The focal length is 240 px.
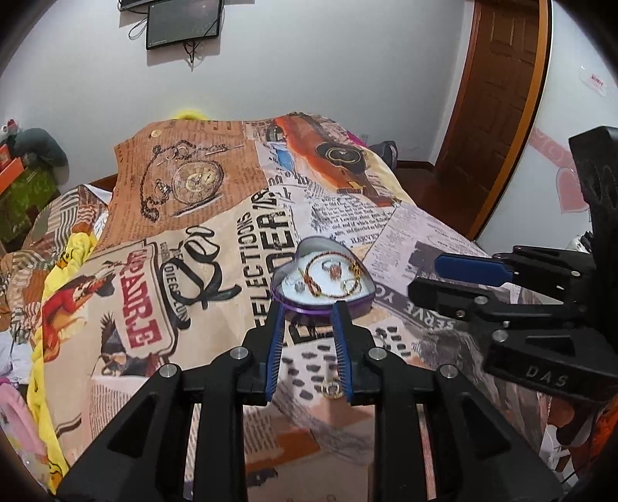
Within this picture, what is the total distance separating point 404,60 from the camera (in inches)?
47.11

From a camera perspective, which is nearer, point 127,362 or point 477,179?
point 127,362

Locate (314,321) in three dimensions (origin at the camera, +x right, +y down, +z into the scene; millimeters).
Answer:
(4, 70, 219)

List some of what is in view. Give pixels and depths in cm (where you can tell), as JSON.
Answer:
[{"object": "yellow cloth", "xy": [50, 293]}, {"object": "wooden door", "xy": [498, 96]}, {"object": "dark screen", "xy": [183, 23]}, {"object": "purple heart-shaped tin", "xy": [357, 304], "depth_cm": 21.4}, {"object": "newspaper-print bedspread", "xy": [201, 239], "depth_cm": 31.1}, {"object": "gold ring", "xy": [331, 388]}]

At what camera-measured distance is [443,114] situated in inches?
65.03

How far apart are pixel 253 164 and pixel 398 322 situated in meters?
0.448

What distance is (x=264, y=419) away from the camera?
13.8 centimetres

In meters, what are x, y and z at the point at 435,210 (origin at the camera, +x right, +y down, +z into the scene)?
(0.930, -0.284, 1.575)

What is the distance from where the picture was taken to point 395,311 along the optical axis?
0.233 meters

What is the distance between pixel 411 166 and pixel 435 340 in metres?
2.151

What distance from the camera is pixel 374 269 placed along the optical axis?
0.919 feet

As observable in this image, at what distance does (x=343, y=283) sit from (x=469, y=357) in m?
0.150

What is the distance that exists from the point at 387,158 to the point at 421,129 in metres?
0.673

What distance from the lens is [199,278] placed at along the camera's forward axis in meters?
0.265

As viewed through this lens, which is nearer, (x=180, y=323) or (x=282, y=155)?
(x=180, y=323)

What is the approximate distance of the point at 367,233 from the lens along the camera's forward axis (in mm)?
328

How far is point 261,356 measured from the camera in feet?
0.261

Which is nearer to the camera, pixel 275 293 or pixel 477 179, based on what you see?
pixel 275 293
